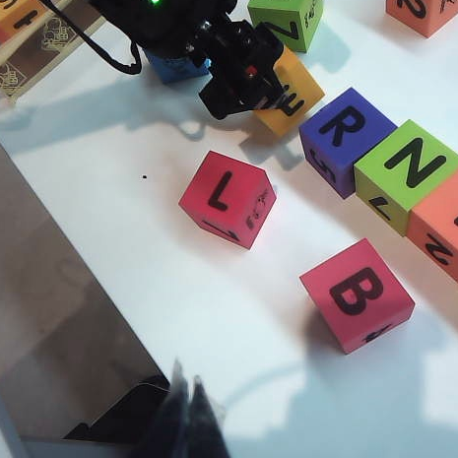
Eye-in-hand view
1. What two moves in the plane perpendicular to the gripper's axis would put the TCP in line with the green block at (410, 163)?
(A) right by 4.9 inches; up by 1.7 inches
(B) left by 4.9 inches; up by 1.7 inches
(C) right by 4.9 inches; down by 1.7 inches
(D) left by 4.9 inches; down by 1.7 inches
(C)
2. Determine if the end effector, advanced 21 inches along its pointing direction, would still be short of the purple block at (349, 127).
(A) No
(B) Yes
(A)
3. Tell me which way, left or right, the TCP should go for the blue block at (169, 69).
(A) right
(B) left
(B)
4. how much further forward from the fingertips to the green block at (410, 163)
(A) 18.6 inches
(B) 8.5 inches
(B)
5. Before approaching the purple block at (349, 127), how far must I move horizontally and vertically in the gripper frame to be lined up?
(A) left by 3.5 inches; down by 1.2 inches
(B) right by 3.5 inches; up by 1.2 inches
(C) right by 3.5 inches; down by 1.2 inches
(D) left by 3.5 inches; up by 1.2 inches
(C)
